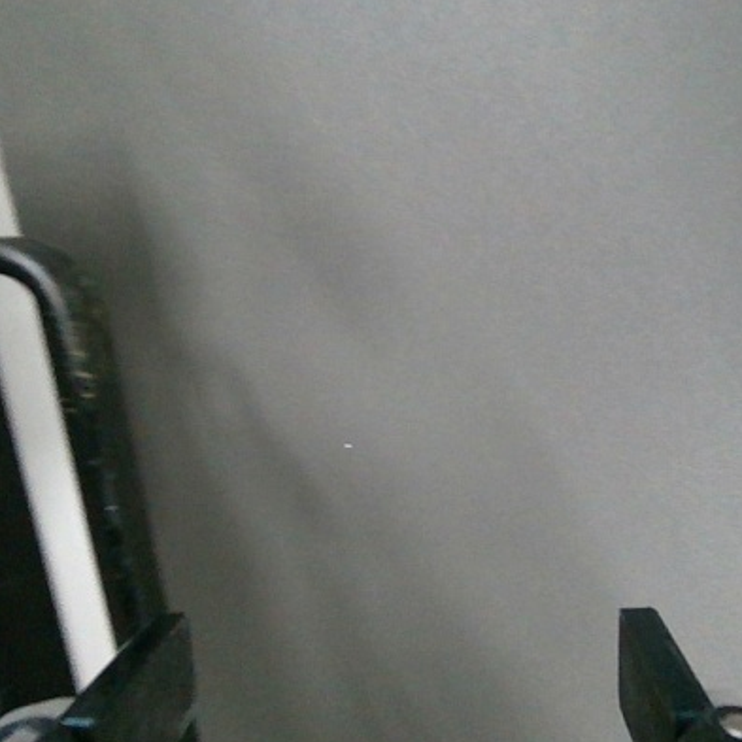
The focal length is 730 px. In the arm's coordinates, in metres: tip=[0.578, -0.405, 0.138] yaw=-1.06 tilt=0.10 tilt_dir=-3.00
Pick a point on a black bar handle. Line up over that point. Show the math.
Black bar handle: at (82, 414)
Spot straight below the gripper: (443, 467)
Offset right in the picture ~ -0.063 m
Offset up in the picture ~ 0.059 m
Picture right, in the arm's axes = (cos(yaw), sin(yaw)) = (cos(-1.06), sin(-1.06)) = (0.489, -0.872)
Picture up, in the arm's axes = (-sin(yaw), cos(yaw)) = (0.872, 0.489)
Move = offset right * picture right + offset up * picture up = -0.063 * (0.489, -0.872) + 0.059 * (0.872, 0.489) = (0.021, 0.084) m
Goal = tip + move = (0.578, -0.405) + (0.021, 0.084) = (0.599, -0.321) m
Distance to move = sqrt(0.021**2 + 0.084**2) = 0.087 m
Lined up already (within 0.02 m)? 0.087 >= 0.02, so no
